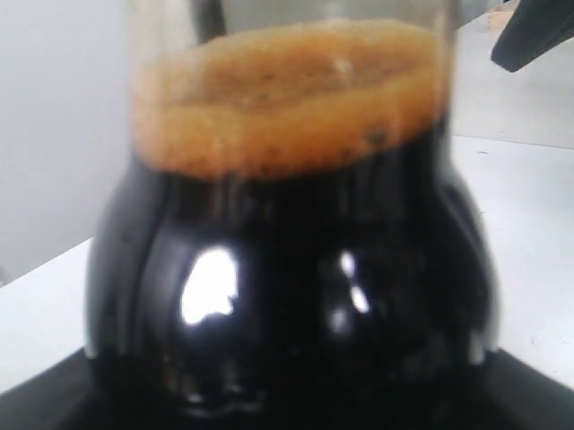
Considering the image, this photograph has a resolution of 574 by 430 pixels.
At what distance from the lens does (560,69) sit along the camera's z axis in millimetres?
963

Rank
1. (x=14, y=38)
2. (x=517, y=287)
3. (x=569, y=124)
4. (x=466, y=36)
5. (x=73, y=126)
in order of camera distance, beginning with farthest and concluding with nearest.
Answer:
(x=466, y=36) > (x=569, y=124) > (x=73, y=126) > (x=14, y=38) > (x=517, y=287)

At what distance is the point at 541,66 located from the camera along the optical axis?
39.41 inches

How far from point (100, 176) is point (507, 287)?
53.0cm

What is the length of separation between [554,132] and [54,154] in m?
0.723

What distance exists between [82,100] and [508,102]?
2.386 ft

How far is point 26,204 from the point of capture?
581 millimetres

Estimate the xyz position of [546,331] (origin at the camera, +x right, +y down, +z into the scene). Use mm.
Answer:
(208, 108, 355)

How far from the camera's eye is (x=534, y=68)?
3.291 feet

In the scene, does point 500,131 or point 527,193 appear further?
point 500,131

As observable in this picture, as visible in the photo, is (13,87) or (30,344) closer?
(30,344)

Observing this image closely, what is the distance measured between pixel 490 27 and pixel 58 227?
1474 mm

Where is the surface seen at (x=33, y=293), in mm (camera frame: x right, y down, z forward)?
(-282, 110, 500)

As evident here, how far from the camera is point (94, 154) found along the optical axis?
62.1cm

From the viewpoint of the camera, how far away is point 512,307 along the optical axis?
1.258 feet

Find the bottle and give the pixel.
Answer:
(288, 269)

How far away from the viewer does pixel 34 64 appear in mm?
554

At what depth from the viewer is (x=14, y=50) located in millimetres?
537
